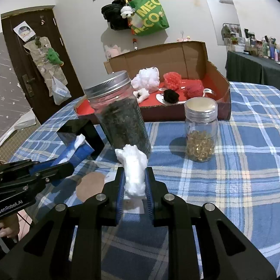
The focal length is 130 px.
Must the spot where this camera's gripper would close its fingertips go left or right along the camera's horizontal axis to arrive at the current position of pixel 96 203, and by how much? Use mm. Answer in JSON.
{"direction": "left", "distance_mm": 20}

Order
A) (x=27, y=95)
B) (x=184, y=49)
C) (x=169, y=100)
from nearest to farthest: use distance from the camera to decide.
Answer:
(x=169, y=100), (x=184, y=49), (x=27, y=95)

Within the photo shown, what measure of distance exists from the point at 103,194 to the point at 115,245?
8.6 centimetres

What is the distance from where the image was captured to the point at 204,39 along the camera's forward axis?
2.829 feet

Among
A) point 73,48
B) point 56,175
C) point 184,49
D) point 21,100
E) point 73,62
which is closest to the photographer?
point 56,175

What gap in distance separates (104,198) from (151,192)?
0.03m

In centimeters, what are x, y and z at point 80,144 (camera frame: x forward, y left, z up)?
(15.8, 7.5, -0.6)

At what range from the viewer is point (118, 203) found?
7.4cm

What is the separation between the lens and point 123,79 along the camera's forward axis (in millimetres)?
130

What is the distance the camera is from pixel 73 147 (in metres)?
0.15

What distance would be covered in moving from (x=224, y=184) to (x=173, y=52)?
414mm

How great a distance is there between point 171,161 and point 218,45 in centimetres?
133.3

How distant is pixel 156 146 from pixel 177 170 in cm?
6.0

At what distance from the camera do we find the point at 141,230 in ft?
0.39

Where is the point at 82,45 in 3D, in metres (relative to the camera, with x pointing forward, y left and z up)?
(1.201, 0.684, 1.152)

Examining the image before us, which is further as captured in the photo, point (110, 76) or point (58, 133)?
point (58, 133)

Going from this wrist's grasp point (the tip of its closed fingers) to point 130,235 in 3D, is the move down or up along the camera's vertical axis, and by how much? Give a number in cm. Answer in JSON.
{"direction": "down", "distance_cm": 7.0}

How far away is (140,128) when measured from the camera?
0.558 ft

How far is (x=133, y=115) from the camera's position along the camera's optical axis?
0.16 meters

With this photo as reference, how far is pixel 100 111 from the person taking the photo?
14.3 cm

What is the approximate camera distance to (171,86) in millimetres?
348

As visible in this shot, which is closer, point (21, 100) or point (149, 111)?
point (149, 111)

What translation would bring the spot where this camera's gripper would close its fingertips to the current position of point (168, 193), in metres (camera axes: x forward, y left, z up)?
(-0.049, -0.024, -0.001)

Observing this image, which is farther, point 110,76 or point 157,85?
point 157,85

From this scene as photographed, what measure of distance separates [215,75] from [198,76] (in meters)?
0.15

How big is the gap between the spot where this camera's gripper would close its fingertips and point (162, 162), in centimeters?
6.8

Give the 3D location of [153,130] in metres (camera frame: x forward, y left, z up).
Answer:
(0.244, -0.025, 0.018)
